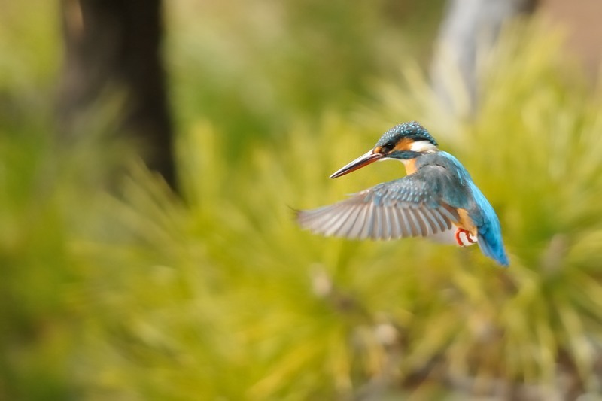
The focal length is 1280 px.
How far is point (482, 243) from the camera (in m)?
0.813
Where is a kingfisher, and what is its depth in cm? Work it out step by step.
Position in the image: (413, 199)
Edges: (299, 211), (493, 208)
Size in the image = sqrt((493 - 299)^2 + (211 - 208)^2) = 194 px
True size ≈ 12.5 cm
Depth = focal length * true size / size in the image = 1280 * 12.5 / 194 = 82.5 cm
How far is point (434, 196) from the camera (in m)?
0.806
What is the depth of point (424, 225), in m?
0.820
